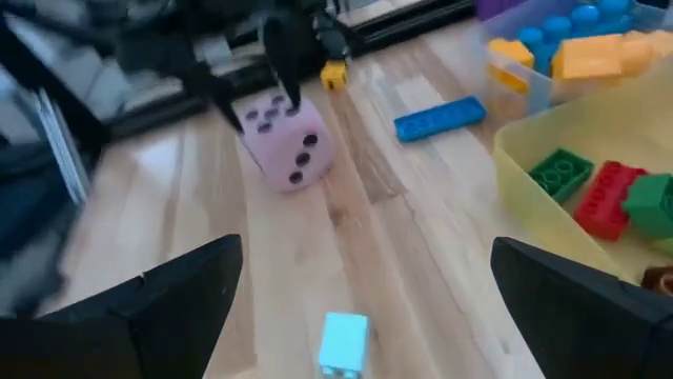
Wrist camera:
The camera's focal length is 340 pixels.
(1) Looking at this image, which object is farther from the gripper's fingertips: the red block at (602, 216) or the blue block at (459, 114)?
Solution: the blue block
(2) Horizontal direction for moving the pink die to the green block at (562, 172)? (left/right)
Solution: right
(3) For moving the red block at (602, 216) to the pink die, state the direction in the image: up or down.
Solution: up
